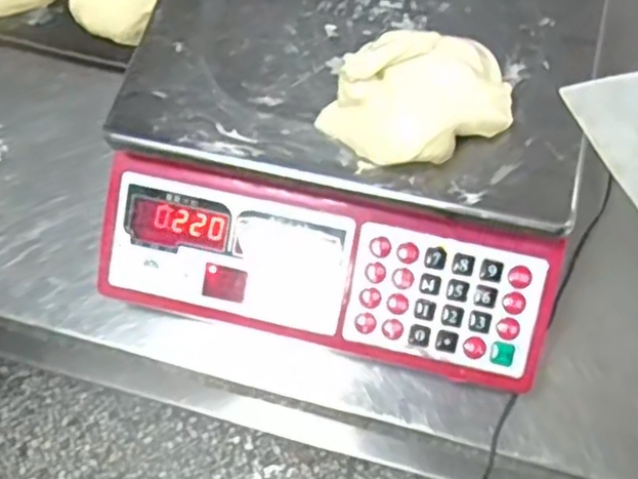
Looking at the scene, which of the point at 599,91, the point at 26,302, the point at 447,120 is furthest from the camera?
the point at 26,302

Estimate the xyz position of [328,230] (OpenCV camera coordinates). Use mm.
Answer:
(6, -6, 473)

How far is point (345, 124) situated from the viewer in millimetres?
441

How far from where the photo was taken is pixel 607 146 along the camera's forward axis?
360 mm

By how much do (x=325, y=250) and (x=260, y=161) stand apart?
0.071 m

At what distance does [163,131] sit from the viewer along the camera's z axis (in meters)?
0.468

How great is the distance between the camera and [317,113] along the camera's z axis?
1.510ft

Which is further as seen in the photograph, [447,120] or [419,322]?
[419,322]

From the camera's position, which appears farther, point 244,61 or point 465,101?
point 244,61

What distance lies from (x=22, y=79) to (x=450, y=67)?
0.382 metres

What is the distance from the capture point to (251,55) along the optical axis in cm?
48.4

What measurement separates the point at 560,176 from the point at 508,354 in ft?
0.379

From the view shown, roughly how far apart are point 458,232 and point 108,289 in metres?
0.239

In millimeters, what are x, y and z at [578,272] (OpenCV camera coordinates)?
(182, 23, 500)

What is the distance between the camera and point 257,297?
0.491 metres

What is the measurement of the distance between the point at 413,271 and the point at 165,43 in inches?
8.69

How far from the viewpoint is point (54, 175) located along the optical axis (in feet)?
1.940

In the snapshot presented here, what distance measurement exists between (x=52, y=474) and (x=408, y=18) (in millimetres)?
1092

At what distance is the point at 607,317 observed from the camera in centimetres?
49.3

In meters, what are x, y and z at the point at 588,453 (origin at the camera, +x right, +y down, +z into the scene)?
(0.177, 0.140, 0.464)

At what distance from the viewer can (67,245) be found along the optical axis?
22.21 inches

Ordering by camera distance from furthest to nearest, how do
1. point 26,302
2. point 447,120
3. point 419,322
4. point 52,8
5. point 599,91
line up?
point 52,8
point 26,302
point 419,322
point 447,120
point 599,91
